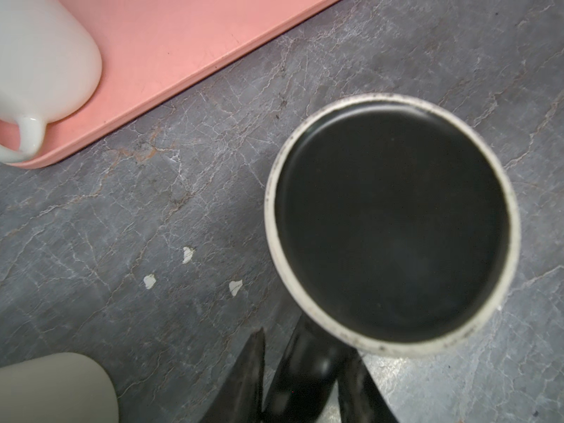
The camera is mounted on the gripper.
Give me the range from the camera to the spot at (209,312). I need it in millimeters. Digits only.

163

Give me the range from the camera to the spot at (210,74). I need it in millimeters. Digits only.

209

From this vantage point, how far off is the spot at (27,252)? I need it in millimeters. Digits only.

186

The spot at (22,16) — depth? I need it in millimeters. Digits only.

159

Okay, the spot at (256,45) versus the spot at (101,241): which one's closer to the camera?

spot at (101,241)

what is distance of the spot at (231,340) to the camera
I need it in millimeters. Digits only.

157

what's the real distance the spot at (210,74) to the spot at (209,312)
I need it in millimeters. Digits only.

181

